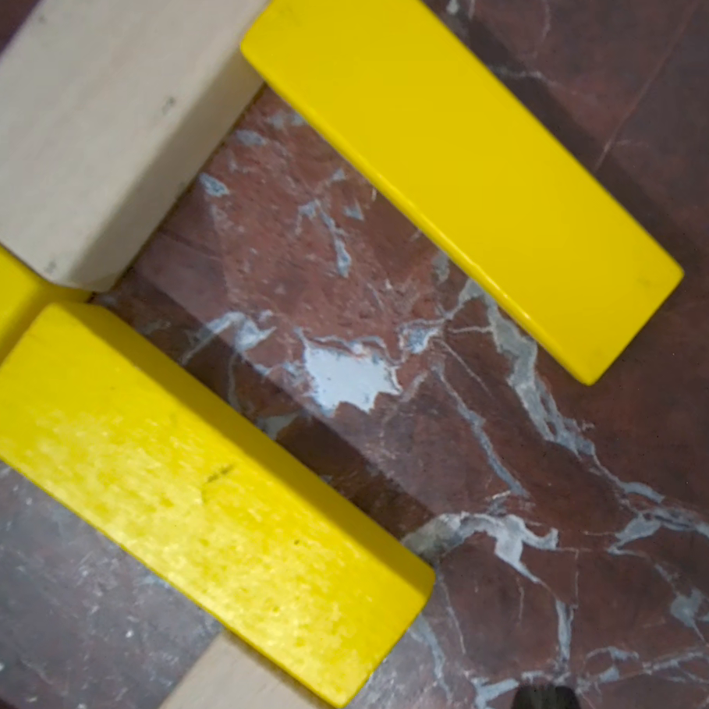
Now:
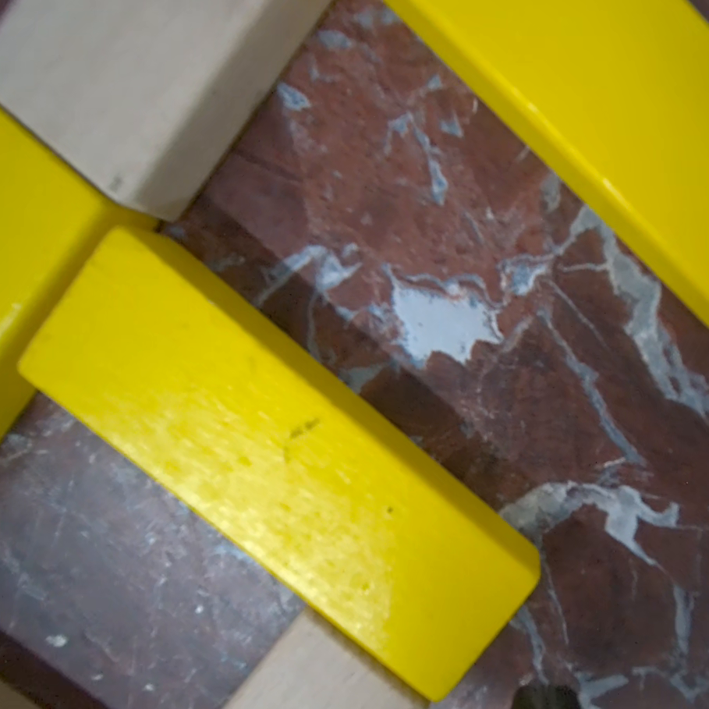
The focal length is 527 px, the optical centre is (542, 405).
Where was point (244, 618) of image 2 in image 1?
[171, 640]
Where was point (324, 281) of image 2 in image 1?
[243, 342]
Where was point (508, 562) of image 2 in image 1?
[402, 585]
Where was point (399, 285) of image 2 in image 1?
[310, 346]
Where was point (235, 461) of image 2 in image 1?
[159, 503]
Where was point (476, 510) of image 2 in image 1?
[377, 539]
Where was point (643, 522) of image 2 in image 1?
[527, 545]
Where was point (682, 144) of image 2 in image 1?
[538, 237]
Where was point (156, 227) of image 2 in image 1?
[89, 298]
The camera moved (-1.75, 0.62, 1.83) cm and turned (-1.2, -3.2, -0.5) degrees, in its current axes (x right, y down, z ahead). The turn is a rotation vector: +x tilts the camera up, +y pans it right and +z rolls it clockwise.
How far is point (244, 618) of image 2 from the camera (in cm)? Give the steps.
Match in image 1: (171, 640)
Lens distortion: small, but non-square pixels can throw off triangulation
Depth by eye: about 10.9 cm
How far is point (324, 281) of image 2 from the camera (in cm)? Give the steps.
Match in image 1: (243, 342)
Lens distortion: small, but non-square pixels can throw off triangulation
Depth by eye: about 10.2 cm
